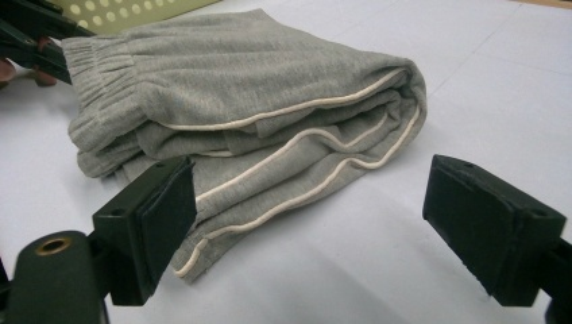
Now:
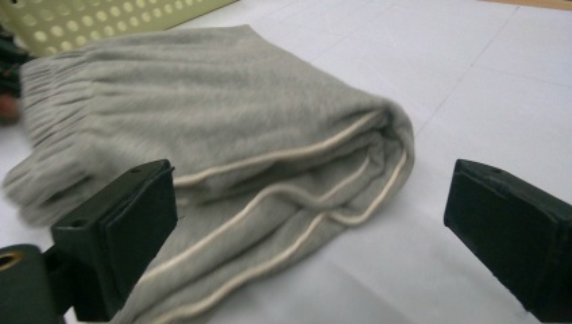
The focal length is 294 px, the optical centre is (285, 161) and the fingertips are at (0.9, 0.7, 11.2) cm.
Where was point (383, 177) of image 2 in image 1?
[399, 130]
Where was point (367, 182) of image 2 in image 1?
[386, 133]
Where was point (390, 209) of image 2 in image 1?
[403, 157]
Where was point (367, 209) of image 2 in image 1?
[385, 155]
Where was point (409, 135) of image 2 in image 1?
[423, 93]
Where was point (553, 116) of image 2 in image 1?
[543, 97]
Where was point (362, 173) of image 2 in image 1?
[381, 125]
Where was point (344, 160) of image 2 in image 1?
[364, 117]
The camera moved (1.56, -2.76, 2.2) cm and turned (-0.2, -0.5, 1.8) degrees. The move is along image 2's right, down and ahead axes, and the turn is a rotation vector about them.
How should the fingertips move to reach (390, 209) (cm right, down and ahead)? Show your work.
Match in image 1: (403, 157)
Lens distortion: small
With the camera's turn undone = (403, 157) rotated by (0.2, 0.5, -1.8) degrees = (406, 152)
Disparity in y = 152 - 209 = -57 px
Pixels from centre = 152 - 161 = -9 px
Depth = (focal length * move down - pixels from centre * move ahead) / disparity = (294 * (-2.76) - (-9) * 2.2) / (-57) = (-811.44 - (-19.8)) / (-57) = -791.64 / (-57) = 13.9 cm
Right of the camera = (x - centre x) * depth / focal length = (390 - 285) * 13.9 / 294 = 5.0 cm
Down from the camera = (y - centre y) * depth / focal length = (209 - 161) * 13.9 / 294 = 2.3 cm
Offset = (right, down, depth) - fingertips = (5.0, 2.3, 13.9) - (0.9, 0.7, 11.2) = (4.1, 1.6, 2.7) cm
Would the fingertips close on that exact spot? no
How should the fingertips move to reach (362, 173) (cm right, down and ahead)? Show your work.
Match in image 1: (381, 125)
Lens distortion: small
With the camera's turn undone = (381, 125) rotated by (0.2, 0.5, -1.8) degrees = (383, 121)
Disparity in y = 121 - 173 = -52 px
Pixels from centre = 121 - 161 = -40 px
Depth = (focal length * move down - pixels from centre * move ahead) / disparity = (294 * (-2.76) - (-40) * 2.2) / (-52) = (-811.44 - (-88)) / (-52) = -723.44 / (-52) = 13.9 cm
Right of the camera = (x - centre x) * depth / focal length = (362 - 285) * 13.9 / 294 = 3.6 cm
Down from the camera = (y - centre y) * depth / focal length = (173 - 161) * 13.9 / 294 = 0.6 cm
Offset = (right, down, depth) - fingertips = (3.6, 0.6, 13.9) - (0.9, 0.7, 11.2) = (2.7, -0.1, 2.7) cm
Would the fingertips close on that exact spot? no
